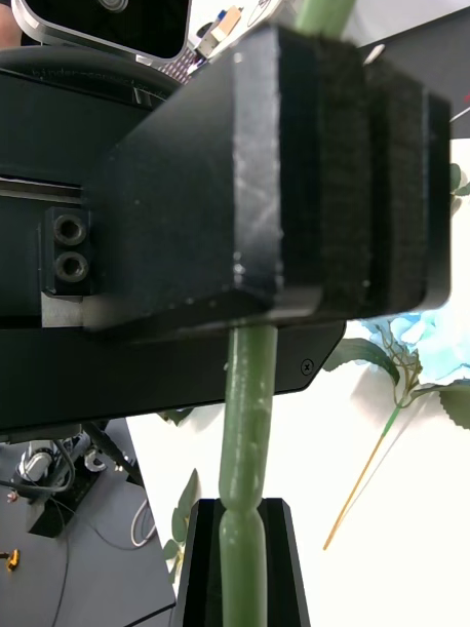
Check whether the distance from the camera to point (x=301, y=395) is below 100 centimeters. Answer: Yes.
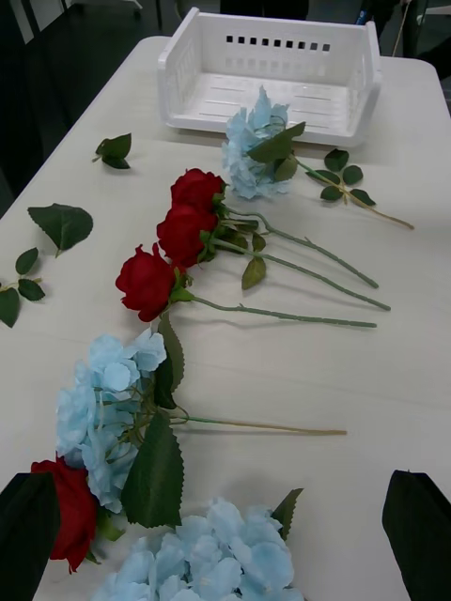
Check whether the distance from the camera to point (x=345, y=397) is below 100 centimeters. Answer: Yes.
